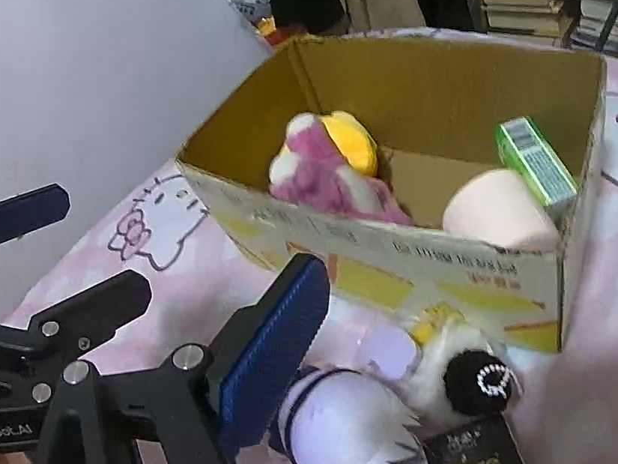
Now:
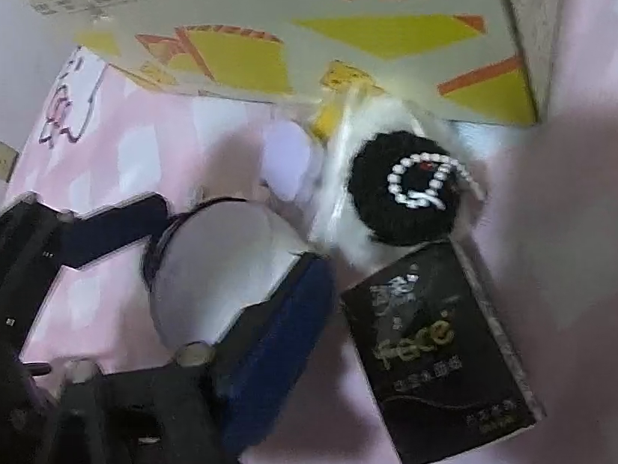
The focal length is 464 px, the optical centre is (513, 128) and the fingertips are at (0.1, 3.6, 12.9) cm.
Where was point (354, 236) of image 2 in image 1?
[441, 406]
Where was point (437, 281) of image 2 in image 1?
[492, 436]
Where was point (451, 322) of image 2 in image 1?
[500, 459]
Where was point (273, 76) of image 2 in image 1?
[389, 297]
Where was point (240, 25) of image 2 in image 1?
[389, 271]
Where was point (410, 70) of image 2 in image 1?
[489, 316]
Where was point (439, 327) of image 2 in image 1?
[492, 462]
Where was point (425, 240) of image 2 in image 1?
[486, 413]
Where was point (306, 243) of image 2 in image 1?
[407, 407]
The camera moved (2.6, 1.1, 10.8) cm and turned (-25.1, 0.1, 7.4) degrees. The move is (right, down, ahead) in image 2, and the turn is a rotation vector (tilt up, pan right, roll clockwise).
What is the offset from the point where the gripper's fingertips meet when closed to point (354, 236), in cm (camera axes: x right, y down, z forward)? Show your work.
Same point in image 1: (441, 406)
Lens distortion: noticeable, but triangulation still works here
With the camera's turn undone = (441, 406) rotated by (25.1, -0.1, -7.4) degrees = (470, 182)
Parallax in x = 470 - 354 = 116 px
Pixels from centre = 470 - 513 = -43 px
Depth = (focal length * move right - pixels from centre * move ahead) / parallax = (464 * 2.6 - (-43) * 10.8) / 116 = (1206.4 - (-464.4)) / 116 = 1670.8 / 116 = 14.4 cm
Right of the camera ~ -5.2 cm
Down from the camera ~ 3.6 cm
Offset = (right, down, depth) - fingertips = (-5.2, 3.6, 14.4) - (0.1, 3.6, 12.9) = (-5.3, 0.0, 1.5) cm
Between the fingers? no
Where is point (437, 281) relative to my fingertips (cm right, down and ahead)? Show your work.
Same point in image 1: (492, 436)
Lens distortion: too large to triangulate
Depth by eye ~ 13.2 cm
Right of the camera ~ -2.3 cm
Down from the camera ~ 4.6 cm
Offset = (right, down, depth) - fingertips = (-2.3, 4.6, 13.2) - (0.1, 3.6, 12.9) = (-2.4, 1.0, 0.3) cm
Between the fingers? maybe
